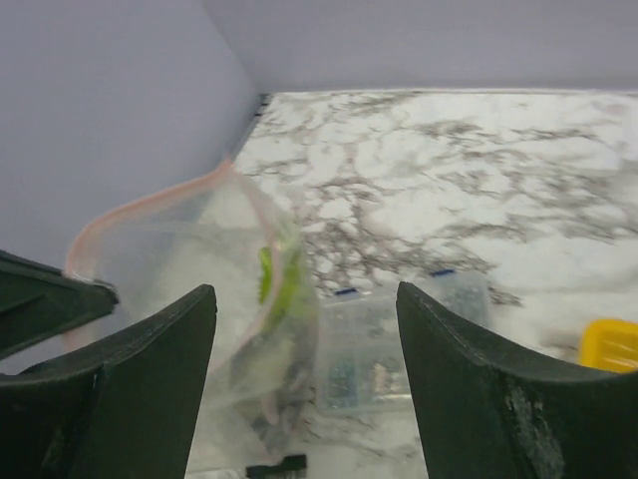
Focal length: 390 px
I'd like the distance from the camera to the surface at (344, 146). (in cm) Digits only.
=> 67
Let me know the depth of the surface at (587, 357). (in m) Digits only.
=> 0.34
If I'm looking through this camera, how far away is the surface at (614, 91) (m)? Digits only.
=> 0.52
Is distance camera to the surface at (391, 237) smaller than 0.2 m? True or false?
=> False
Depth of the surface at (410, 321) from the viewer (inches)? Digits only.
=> 5
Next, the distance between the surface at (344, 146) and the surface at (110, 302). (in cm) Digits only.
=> 51
